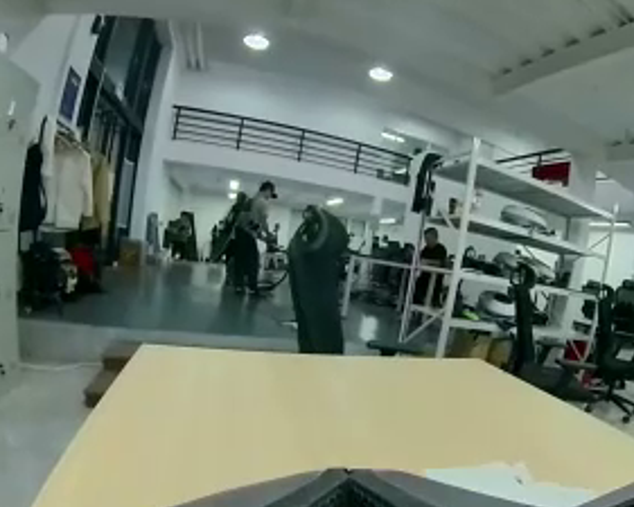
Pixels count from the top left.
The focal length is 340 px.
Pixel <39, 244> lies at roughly 2.27m from the camera.
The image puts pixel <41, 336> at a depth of 2.07m.
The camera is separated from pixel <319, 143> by 5.30m.
